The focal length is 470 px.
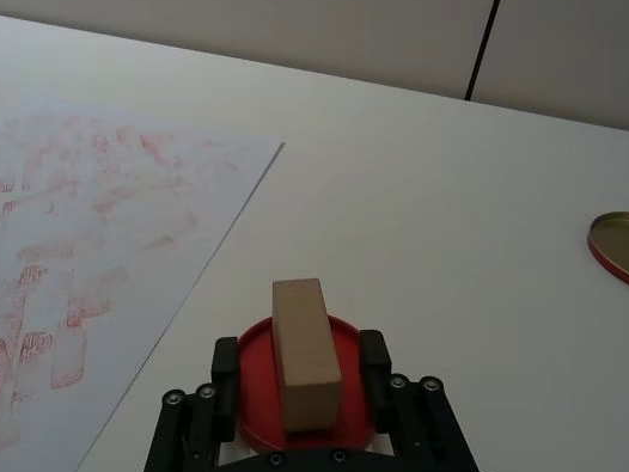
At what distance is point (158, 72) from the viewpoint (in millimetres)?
384

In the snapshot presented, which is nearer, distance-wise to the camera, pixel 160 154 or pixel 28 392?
pixel 28 392

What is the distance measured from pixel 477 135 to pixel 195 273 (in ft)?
0.753

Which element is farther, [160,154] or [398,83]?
[398,83]

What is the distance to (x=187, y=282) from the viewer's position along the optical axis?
0.718 ft

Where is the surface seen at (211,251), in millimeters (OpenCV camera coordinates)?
(-52, 8, 235)

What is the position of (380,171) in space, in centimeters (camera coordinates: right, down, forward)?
(4.2, -4.1, 30.0)

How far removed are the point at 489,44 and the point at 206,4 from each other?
0.241 m

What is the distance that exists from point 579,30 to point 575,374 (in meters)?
0.266

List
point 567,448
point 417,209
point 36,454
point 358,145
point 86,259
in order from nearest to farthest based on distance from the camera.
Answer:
point 36,454 → point 567,448 → point 86,259 → point 417,209 → point 358,145

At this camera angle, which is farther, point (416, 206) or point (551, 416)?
point (416, 206)

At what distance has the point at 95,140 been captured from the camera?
0.986 ft

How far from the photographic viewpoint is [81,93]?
34.7 centimetres

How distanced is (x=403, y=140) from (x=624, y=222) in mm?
141

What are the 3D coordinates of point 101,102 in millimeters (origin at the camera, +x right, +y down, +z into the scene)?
(-159, -100, 340)

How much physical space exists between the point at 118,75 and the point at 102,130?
9.0 centimetres

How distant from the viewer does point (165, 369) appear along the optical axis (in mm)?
184

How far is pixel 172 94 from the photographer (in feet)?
1.169

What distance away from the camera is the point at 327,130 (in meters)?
0.331

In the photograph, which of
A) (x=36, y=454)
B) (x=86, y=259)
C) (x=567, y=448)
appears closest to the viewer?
(x=36, y=454)

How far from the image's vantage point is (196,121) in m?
0.328

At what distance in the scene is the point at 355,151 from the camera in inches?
12.42

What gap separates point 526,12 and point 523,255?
0.203m
